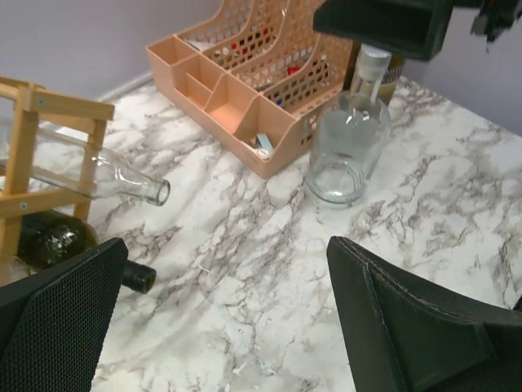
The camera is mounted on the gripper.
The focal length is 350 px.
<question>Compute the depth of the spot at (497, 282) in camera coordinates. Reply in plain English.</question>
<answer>Roughly 473 millimetres from the viewpoint.</answer>
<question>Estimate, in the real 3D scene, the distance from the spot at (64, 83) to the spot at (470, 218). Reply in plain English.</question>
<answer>Approximately 716 millimetres.</answer>
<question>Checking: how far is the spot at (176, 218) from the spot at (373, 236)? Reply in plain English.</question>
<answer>They're about 286 millimetres apart.</answer>
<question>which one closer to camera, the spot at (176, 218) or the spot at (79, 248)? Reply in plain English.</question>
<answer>It looks like the spot at (79, 248) is nearer.</answer>
